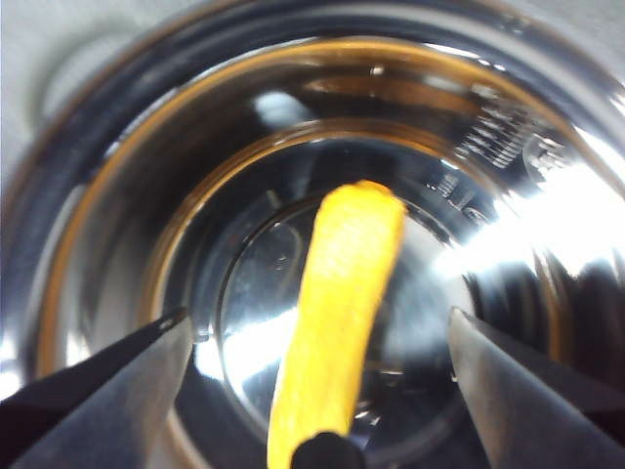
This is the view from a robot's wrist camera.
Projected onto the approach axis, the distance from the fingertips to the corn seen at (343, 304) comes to 4.7 cm.
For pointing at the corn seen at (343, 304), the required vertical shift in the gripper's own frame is down.
